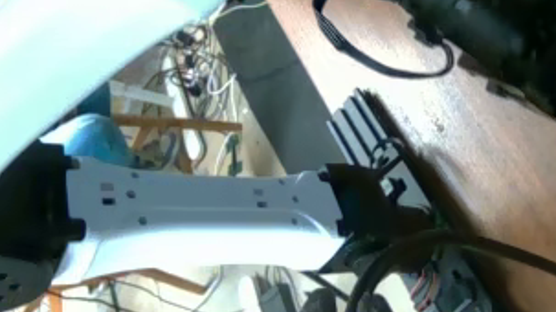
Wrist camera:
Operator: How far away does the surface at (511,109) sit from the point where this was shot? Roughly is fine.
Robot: Approximately 54 cm.
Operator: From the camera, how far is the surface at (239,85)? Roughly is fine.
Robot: Approximately 243 cm.
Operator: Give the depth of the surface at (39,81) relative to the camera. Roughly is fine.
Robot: Approximately 25 cm.
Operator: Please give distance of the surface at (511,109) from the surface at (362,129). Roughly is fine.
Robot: Approximately 18 cm.
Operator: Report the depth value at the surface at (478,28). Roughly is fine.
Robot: Approximately 25 cm.
